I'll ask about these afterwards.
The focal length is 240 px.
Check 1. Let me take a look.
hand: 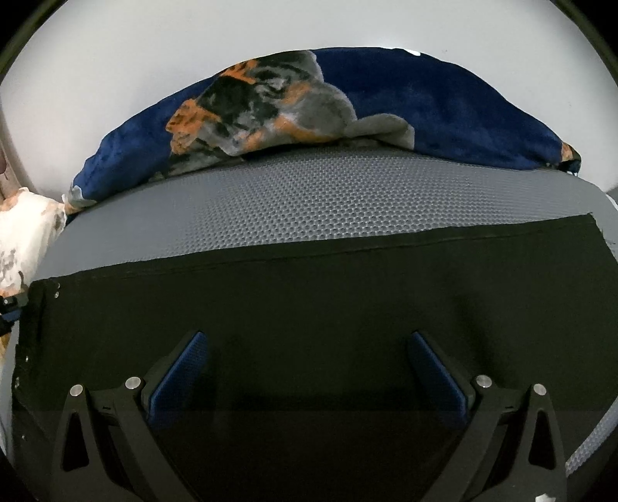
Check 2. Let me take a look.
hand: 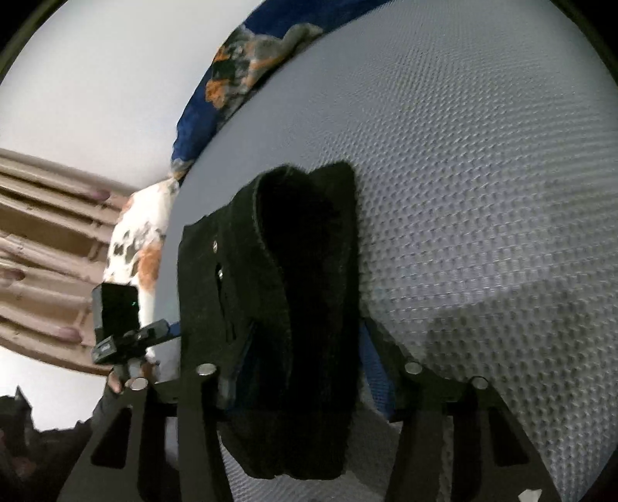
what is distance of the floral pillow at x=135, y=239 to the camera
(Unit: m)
0.690 m

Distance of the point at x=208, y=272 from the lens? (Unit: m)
0.206 m

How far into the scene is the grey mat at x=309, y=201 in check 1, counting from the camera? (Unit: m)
0.195 m

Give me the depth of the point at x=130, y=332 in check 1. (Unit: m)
0.134 m

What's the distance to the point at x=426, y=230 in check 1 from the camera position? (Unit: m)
0.155 m

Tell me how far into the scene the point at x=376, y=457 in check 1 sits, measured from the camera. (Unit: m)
0.075 m

